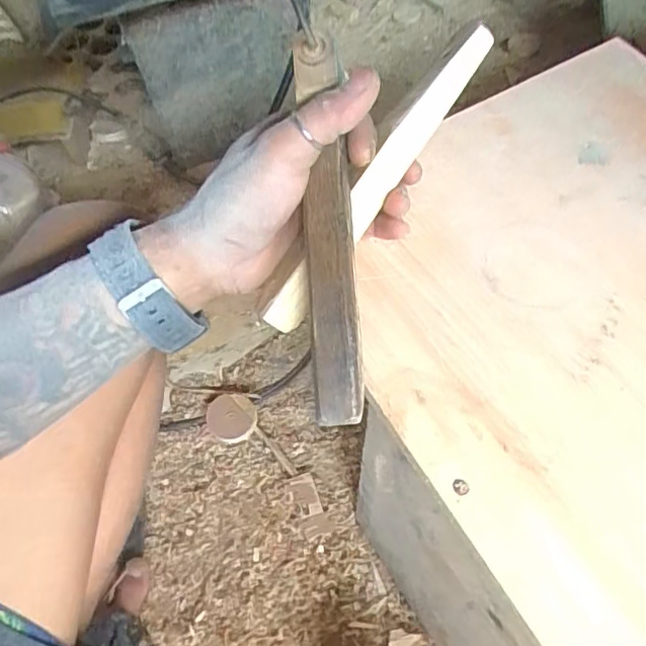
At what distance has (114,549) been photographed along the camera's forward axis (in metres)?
0.393

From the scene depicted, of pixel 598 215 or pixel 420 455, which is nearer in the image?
pixel 420 455

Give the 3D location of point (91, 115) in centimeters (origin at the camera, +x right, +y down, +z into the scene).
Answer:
(-38.3, -34.3, 95.3)

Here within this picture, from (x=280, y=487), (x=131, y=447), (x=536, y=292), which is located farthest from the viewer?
(x=280, y=487)

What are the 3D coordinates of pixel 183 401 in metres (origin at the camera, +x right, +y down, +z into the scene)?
(-0.155, 0.087, 0.640)

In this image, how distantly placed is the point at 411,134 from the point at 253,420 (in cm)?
39.5

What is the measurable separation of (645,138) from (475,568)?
0.941ft

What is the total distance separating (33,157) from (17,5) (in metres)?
0.621

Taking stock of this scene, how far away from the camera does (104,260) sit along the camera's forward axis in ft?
0.926

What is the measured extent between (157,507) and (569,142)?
1.625 ft

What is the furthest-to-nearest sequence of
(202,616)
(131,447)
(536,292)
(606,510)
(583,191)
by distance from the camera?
1. (202,616)
2. (131,447)
3. (583,191)
4. (536,292)
5. (606,510)

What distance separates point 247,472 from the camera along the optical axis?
23.22 inches

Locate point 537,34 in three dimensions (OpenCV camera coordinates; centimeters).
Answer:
(38.2, -51.3, 102.5)

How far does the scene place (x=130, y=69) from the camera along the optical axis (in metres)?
1.079

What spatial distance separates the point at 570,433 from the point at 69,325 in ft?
0.801

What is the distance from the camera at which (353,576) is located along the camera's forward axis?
0.521m

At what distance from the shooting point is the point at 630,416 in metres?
0.274

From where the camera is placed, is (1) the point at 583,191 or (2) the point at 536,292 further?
(1) the point at 583,191

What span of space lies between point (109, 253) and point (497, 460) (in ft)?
0.688

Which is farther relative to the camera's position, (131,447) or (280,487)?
(280,487)

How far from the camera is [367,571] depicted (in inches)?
20.53

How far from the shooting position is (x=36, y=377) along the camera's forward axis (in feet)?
0.916

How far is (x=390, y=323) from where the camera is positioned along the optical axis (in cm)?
30.1
